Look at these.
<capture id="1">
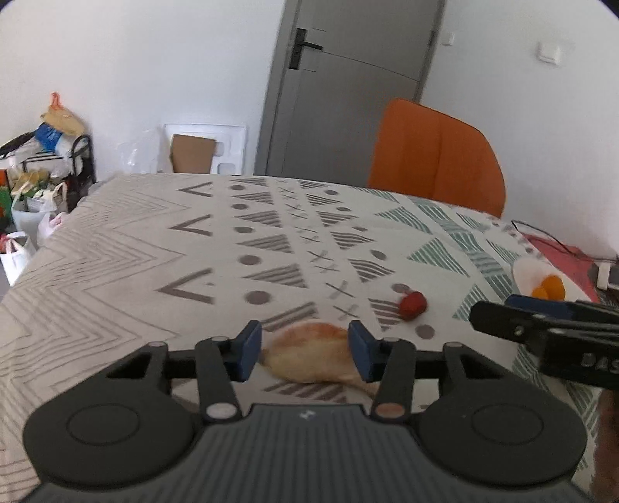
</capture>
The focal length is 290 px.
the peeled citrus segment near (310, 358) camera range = 6.2 inches
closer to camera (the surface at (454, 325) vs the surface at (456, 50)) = The surface at (454, 325)
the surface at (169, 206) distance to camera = 11.0 inches
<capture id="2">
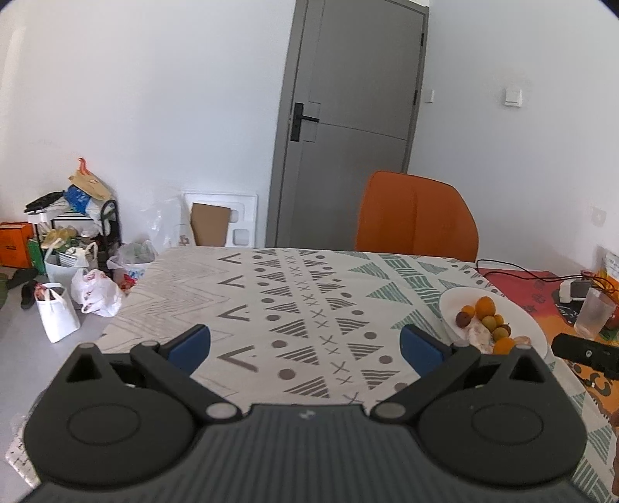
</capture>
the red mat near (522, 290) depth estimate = 22.5 inches
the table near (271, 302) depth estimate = 16.2 inches
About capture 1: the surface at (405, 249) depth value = 11.7 inches
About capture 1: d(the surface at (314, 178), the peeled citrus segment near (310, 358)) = 61.3 inches
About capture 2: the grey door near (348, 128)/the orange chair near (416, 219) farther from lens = The grey door
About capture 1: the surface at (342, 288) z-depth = 8.8 inches
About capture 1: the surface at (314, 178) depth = 63.9 inches
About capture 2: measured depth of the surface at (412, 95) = 61.6 inches
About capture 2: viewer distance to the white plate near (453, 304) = 16.5 inches
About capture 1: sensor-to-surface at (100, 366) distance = 5.0 inches
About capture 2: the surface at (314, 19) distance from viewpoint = 49.4 inches
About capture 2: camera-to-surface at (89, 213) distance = 50.8 inches
